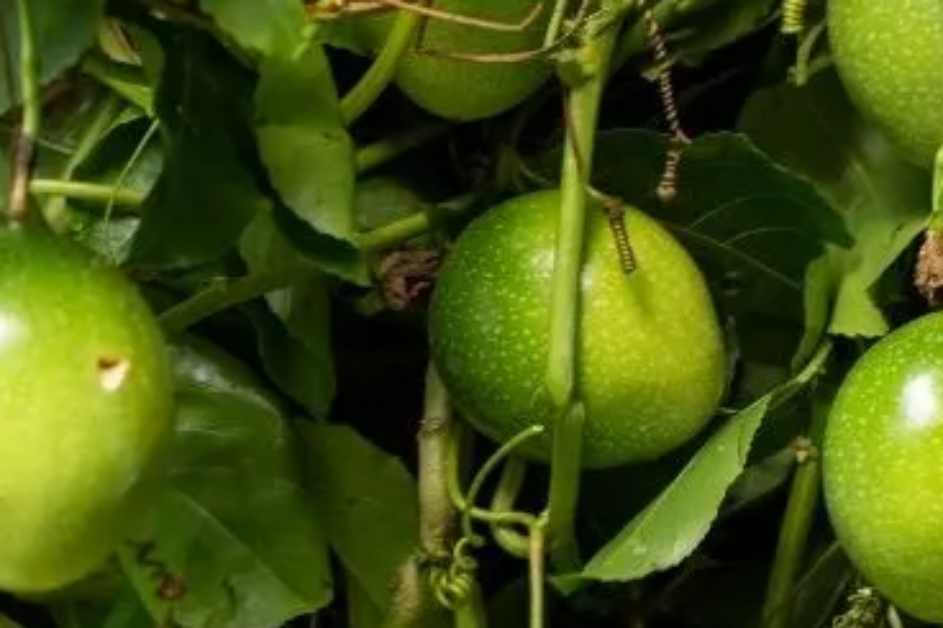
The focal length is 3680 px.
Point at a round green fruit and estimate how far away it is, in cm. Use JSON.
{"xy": [24, 406], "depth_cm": 60.3}
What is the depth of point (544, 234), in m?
0.716
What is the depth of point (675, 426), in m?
0.722
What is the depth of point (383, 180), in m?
0.775
